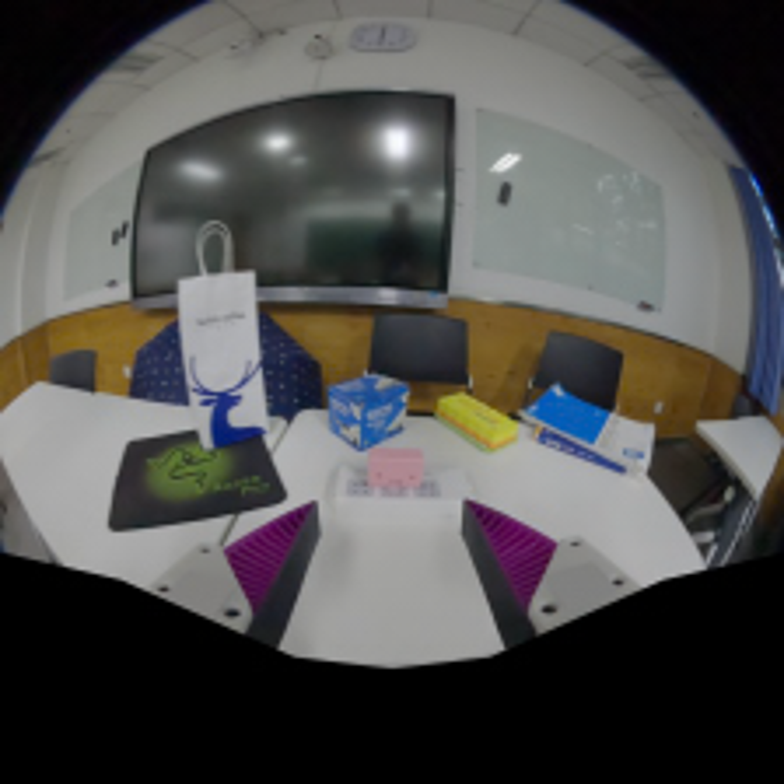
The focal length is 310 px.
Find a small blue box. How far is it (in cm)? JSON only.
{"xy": [365, 411], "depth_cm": 47.9}
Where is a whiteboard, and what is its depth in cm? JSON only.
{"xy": [575, 215], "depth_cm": 125.6}
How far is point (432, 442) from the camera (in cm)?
54.5
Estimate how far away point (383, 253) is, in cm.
130.2
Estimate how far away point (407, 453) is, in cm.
37.6
